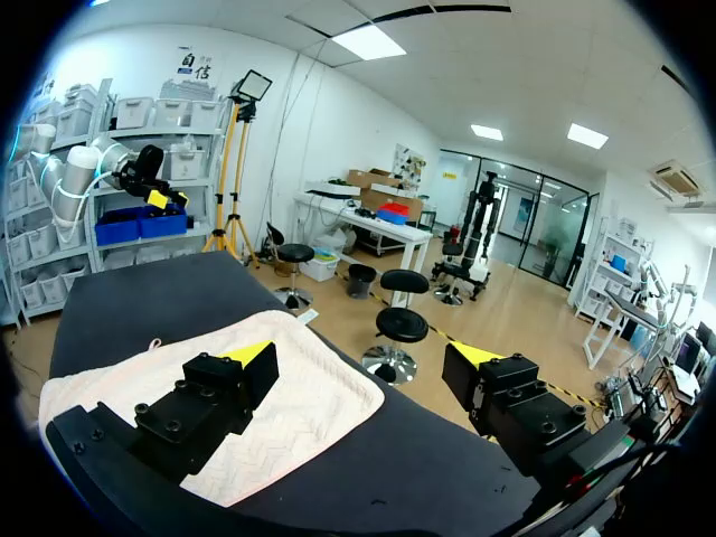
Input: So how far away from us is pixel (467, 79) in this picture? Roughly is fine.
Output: 1.6 m
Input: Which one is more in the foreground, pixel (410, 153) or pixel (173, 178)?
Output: pixel (173, 178)
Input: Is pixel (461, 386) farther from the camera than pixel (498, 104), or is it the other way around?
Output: pixel (498, 104)
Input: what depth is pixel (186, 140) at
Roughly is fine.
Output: 1.3 m
